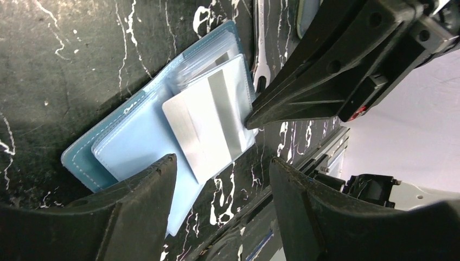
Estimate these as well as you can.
the chrome open-ended wrench left-right offset from the jaws (cm; use signs: + is right)	4.0
fingertip approach distance the chrome open-ended wrench (cm)	12.8
